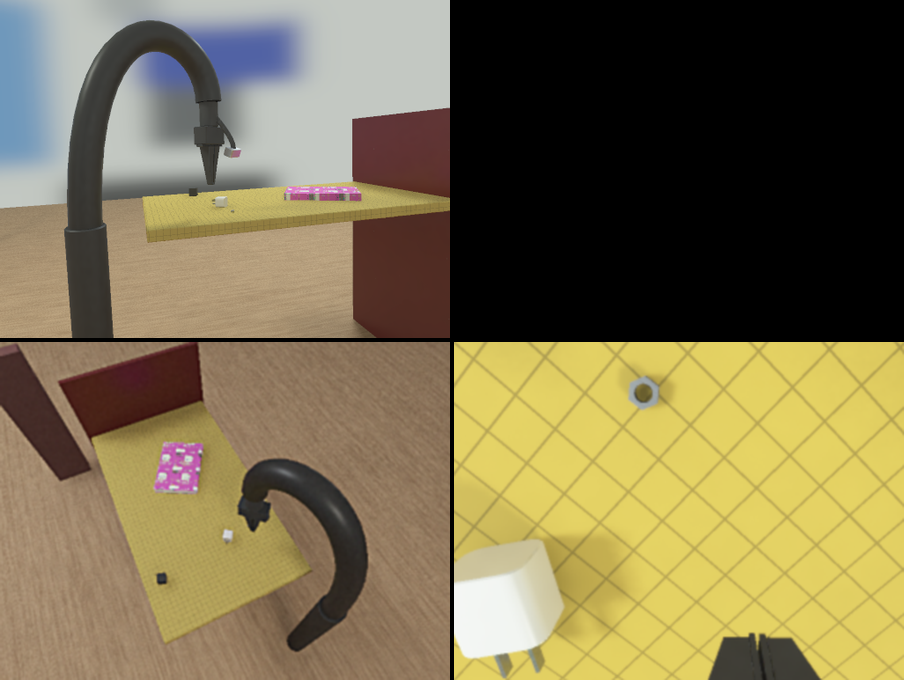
**Question:** What is the distance between the camera and the nut at <634, 396>, in m? Number only.
**Answer:** 0.149

**Question:** What's the depth of the plug at <501, 602> in this frame, in m? Number only.
**Answer:** 0.147

**Question:** What distance separates the point at <560, 470> from the camera, in m? Number only.
**Answer:** 0.164

